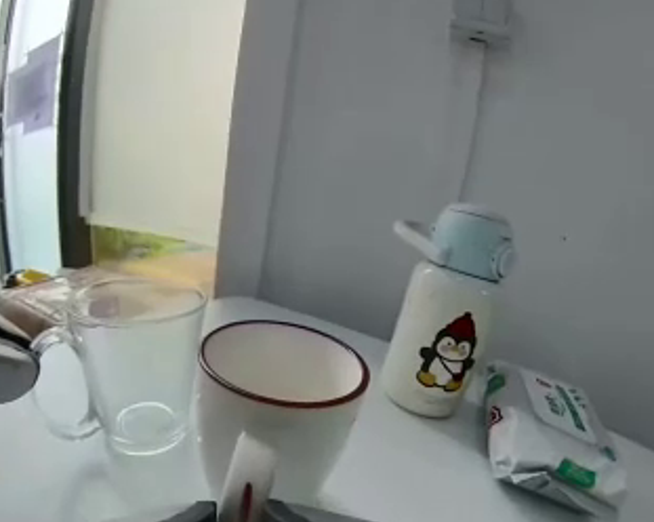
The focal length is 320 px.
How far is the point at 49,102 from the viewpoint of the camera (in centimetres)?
105.4

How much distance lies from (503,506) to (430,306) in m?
0.16

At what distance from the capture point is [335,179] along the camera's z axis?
0.53 meters

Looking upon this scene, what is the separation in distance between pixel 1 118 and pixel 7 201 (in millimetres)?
466

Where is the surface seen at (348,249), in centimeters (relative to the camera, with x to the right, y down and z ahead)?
(3.4, -1.9, 52.9)

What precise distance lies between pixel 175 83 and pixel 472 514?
3.980ft

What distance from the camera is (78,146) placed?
1.04 meters

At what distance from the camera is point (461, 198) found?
482 mm

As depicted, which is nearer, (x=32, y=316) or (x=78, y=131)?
(x=32, y=316)

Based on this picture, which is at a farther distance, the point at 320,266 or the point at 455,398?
the point at 320,266

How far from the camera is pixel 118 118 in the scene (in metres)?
1.02

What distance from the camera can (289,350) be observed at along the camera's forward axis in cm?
14.8

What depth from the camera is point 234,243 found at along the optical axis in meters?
0.57

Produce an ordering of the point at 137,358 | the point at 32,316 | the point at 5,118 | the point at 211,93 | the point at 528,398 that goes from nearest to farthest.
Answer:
1. the point at 137,358
2. the point at 528,398
3. the point at 32,316
4. the point at 211,93
5. the point at 5,118

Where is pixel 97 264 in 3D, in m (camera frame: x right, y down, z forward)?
(-0.984, -0.036, 1.173)

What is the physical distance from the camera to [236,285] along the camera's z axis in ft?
1.89

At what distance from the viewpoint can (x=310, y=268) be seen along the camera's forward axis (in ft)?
1.80

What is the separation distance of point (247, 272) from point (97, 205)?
3.202ft

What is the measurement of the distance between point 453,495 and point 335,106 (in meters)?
0.52

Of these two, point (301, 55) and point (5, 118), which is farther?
point (5, 118)

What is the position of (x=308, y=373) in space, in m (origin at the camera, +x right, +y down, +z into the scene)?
(-0.007, 0.052, 0.145)

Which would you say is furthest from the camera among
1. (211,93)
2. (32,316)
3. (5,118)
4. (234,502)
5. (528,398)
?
(5,118)

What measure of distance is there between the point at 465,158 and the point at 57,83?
148.9 cm
